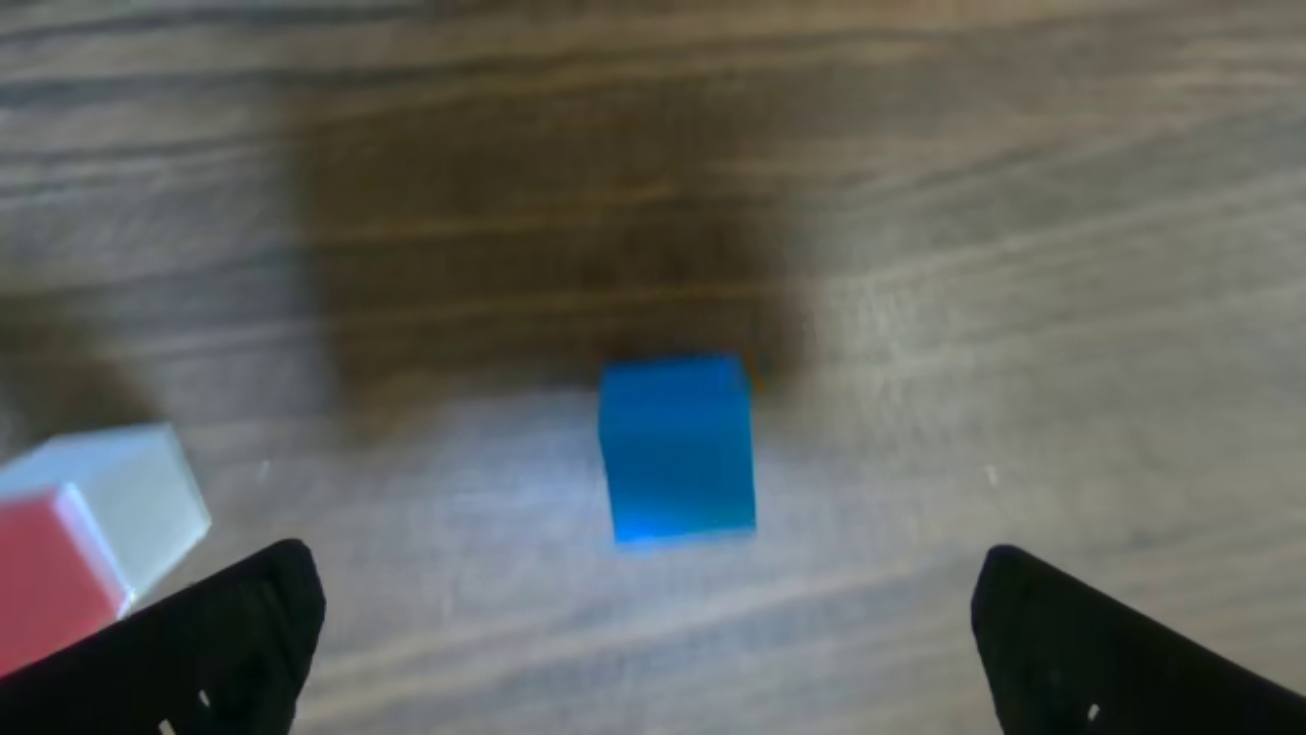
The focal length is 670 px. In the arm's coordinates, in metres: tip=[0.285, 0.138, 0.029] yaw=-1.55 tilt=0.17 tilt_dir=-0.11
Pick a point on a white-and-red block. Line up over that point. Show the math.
White-and-red block: pixel (84, 542)
Spot straight below the gripper: (650, 511)
Gap right in the image ≈ -0.100 m
Gap up in the image ≈ -0.007 m
Image right, in the arm's axes = (cos(yaw), sin(yaw)) = (cos(-1.55), sin(-1.55)) = (0.021, -1.000)
Image up, in the arm's axes = (-sin(yaw), cos(yaw)) = (1.000, 0.021)
Move = gap right · image right + gap up · image up = -0.100 · (0.021, -1.000) + (-0.007) · (1.000, 0.021) = (-0.009, 0.100) m
Goal = tip + move = (0.285, 0.138) + (-0.009, 0.100) = (0.276, 0.238) m
Distance to move = √((-0.009)² + 0.100²) = 0.100 m
Lined up before moving (within 0.02 m)? 0.100 ≥ 0.02, so no
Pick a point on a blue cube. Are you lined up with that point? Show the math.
Blue cube: pixel (678, 450)
Spot straight below the gripper: (650, 511)
Gap right in the image ≈ 0.004 m
Gap up in the image ≈ 0.012 m
Image right, in the arm's axes = (cos(yaw), sin(yaw)) = (cos(-1.55), sin(-1.55)) = (0.021, -1.000)
Image up, in the arm's axes = (-sin(yaw), cos(yaw)) = (1.000, 0.021)
Move = gap right · image right + gap up · image up = 0.004 · (0.021, -1.000) + 0.012 · (1.000, 0.021) = (0.012, -0.004) m
Goal = tip + move = (0.285, 0.138) + (0.012, -0.004) = (0.297, 0.134) m
Distance to move = √(0.012² + (-0.004)²) = 0.013 m
Lined up (within 0.02 m)? 0.013 < 0.02, so yes
